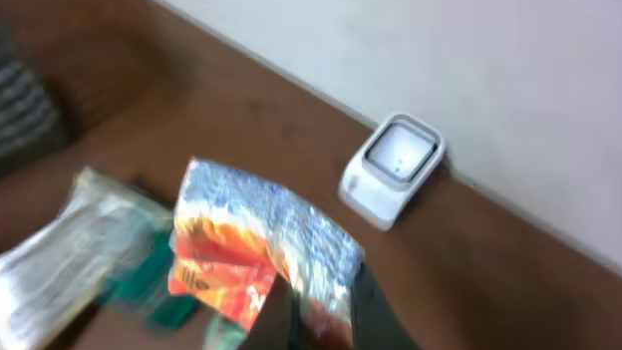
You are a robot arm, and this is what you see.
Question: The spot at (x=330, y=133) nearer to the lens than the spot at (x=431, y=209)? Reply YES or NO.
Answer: NO

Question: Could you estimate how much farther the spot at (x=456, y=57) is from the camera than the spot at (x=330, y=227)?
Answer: 29.6 centimetres

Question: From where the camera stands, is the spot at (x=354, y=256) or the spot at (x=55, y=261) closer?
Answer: the spot at (x=354, y=256)

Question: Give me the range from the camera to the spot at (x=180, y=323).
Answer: 36.0 centimetres

